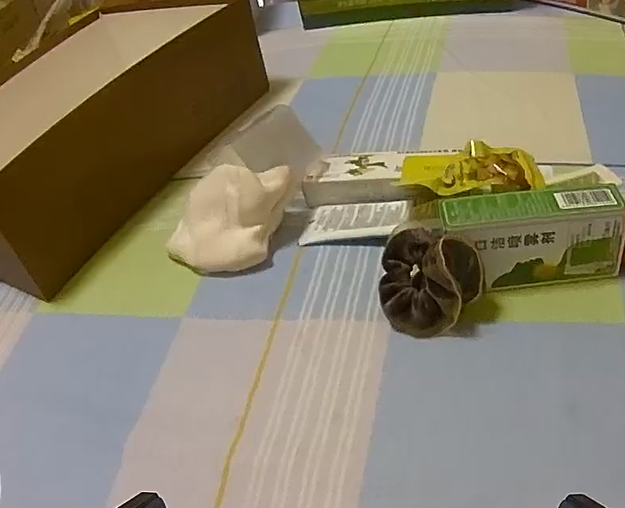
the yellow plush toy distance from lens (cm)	not visible
the yellow snack packet depth value (cm)	40.0
the green box at x=546, y=237 distance to camera (cm)	33.9
distance the white carton at x=355, y=181 to the spot at x=265, y=366 (cm)	16.3
